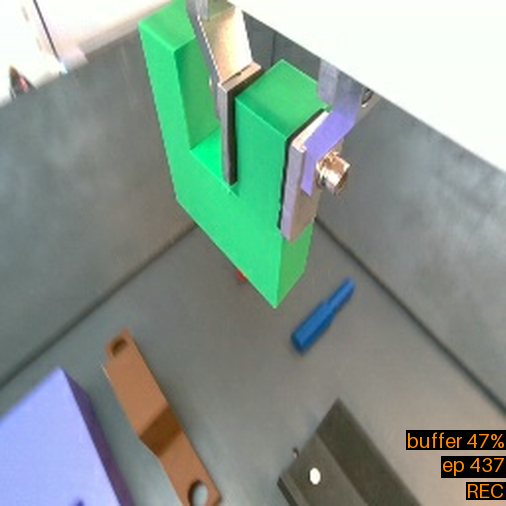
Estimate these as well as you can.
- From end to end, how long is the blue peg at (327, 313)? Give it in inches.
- 4.1 inches
